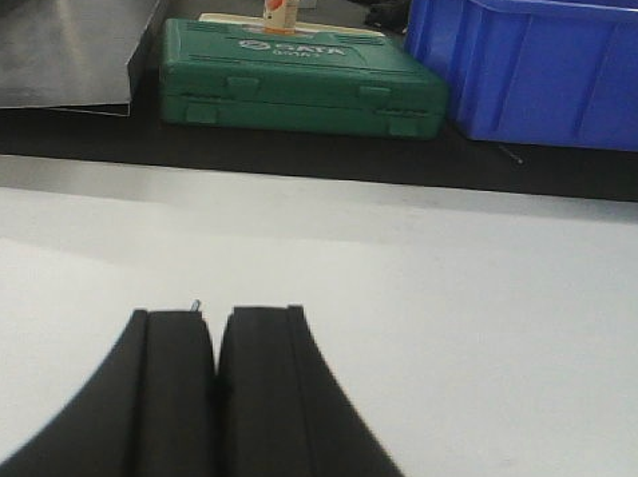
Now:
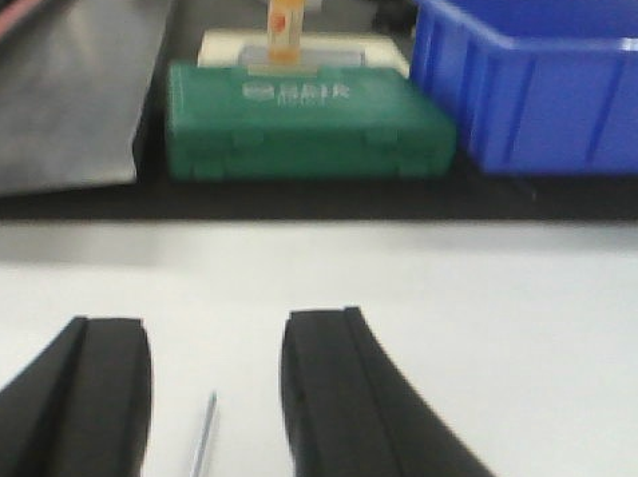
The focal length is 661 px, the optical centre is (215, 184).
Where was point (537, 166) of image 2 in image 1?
[524, 133]
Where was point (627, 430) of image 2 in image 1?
[609, 356]
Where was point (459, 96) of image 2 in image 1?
[450, 66]
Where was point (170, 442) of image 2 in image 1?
hidden
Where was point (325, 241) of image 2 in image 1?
[314, 187]
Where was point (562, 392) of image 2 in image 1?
[544, 321]
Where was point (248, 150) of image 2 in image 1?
[242, 94]
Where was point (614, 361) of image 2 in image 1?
[596, 300]
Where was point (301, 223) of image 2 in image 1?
[290, 172]
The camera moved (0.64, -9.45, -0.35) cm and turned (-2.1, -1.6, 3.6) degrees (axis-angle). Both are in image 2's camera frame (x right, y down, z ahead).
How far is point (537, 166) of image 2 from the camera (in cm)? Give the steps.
Same point in image 1: (524, 133)
Lens distortion: small
Without the rotation = (524, 133) rotated by (2.1, 1.6, -3.6) degrees = (543, 87)
Disparity in y = 87 - 166 = -79 px
Pixels from centre = 87 - 184 = -97 px
Depth = (focal length × move down - pixels from centre × move ahead) / disparity = (661 × (-9.45) - (-97) × (-0.35)) / (-79) = (-6246.45 - 33.95) / (-79) = -6280.4 / (-79) = 79.5 cm
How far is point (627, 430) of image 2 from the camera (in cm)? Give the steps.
Same point in image 1: (609, 356)
Lens distortion: small
Without the rotation = (609, 356) rotated by (2.1, 1.6, -3.6) degrees = (640, 307)
Disparity in y = 307 - 430 = -123 px
Pixels from centre = 307 - 184 = 123 px
Depth = (focal length × move down - pixels from centre × move ahead) / disparity = (661 × (-9.45) - 123 × (-0.35)) / (-123) = (-6246.45 - (-43.05)) / (-123) = -6203.4 / (-123) = 50.4 cm
